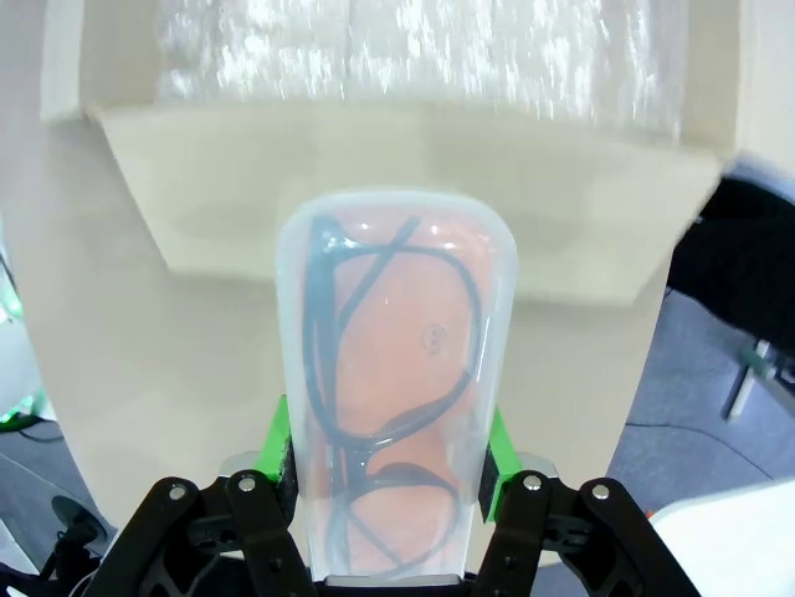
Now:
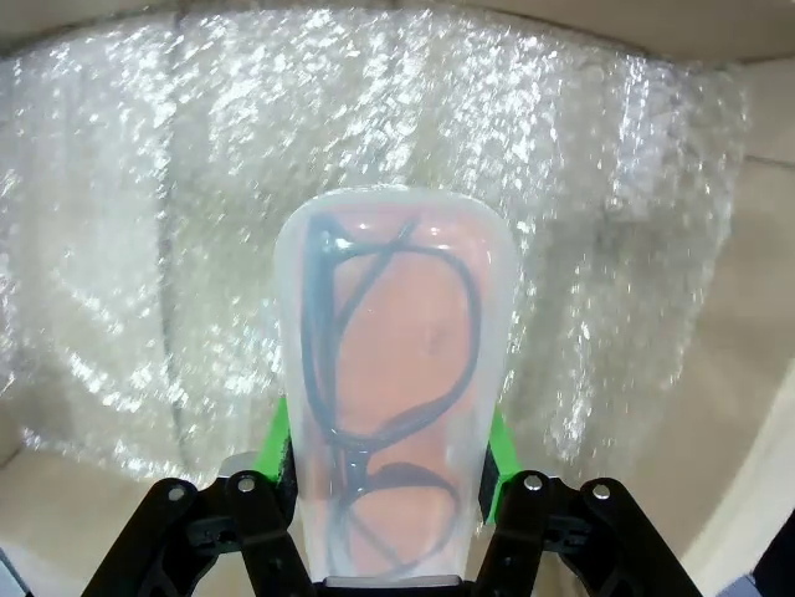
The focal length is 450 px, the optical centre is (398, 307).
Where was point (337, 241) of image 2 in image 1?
moved
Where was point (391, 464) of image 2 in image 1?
moved
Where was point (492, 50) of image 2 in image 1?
out of view
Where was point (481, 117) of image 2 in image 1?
out of view
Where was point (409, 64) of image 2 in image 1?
out of view
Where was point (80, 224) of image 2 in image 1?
out of view
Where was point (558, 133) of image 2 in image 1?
out of view
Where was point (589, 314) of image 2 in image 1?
out of view
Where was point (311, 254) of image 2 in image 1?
moved
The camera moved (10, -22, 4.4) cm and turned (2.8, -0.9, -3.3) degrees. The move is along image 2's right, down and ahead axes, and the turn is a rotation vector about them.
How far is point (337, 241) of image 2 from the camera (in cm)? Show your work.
In image 1: it moved, so can't triangulate
Estimated depth: about 10.5 cm
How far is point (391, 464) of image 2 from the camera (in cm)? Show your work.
In image 1: it moved, so can't triangulate
Estimated depth: about 11.8 cm
